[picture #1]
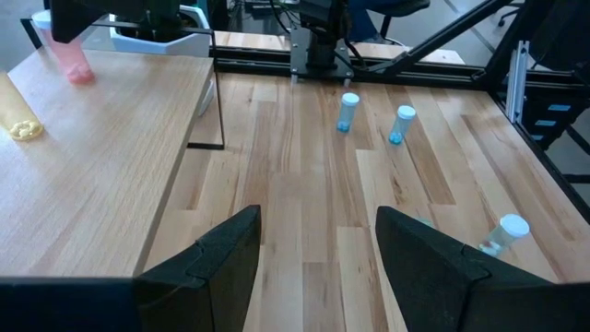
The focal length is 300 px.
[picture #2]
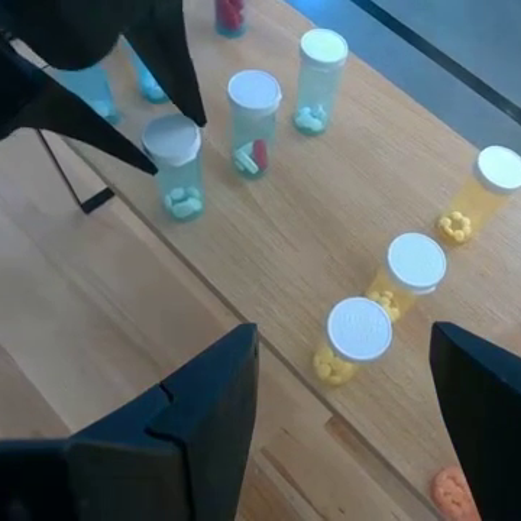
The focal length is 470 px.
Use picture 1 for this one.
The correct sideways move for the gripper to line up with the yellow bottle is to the left.
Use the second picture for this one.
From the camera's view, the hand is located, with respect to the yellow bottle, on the left.
